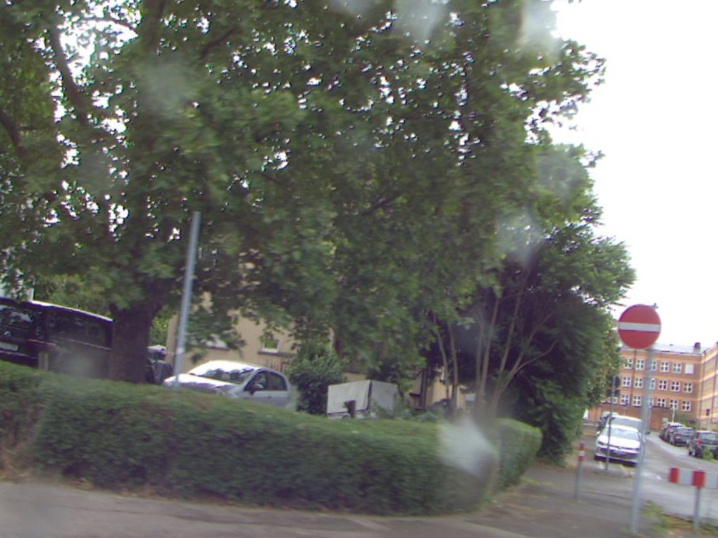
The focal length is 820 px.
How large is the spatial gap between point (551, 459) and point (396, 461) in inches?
697

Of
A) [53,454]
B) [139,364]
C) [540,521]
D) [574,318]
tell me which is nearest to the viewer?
[53,454]

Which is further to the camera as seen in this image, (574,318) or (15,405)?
(574,318)

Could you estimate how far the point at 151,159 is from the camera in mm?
8548

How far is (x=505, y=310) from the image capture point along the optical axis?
2726 cm

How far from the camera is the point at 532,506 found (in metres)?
12.3

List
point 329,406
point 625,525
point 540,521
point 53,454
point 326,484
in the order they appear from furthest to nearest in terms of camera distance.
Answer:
1. point 329,406
2. point 625,525
3. point 540,521
4. point 326,484
5. point 53,454

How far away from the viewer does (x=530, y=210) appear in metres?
11.1

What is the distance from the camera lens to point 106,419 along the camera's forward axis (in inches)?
305

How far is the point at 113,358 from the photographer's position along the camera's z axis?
14.3 m

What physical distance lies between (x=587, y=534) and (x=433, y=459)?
2399mm

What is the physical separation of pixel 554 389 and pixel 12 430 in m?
20.1

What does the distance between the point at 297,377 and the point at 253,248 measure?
18.2 m

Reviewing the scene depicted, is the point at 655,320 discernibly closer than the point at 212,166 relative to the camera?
No

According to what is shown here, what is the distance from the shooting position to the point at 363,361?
1290 cm

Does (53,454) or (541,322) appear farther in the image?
(541,322)

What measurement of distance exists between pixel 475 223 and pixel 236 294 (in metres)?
3.40

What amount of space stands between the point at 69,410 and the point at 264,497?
2.13m

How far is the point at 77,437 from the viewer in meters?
7.67

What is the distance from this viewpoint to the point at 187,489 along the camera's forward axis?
26.3ft

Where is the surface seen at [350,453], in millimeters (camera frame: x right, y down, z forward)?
(-90, 1860, 8378)

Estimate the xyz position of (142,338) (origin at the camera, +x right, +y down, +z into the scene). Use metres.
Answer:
(-3.89, 1.20, 14.44)

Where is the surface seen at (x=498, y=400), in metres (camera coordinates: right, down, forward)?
(4.25, 3.88, 24.86)
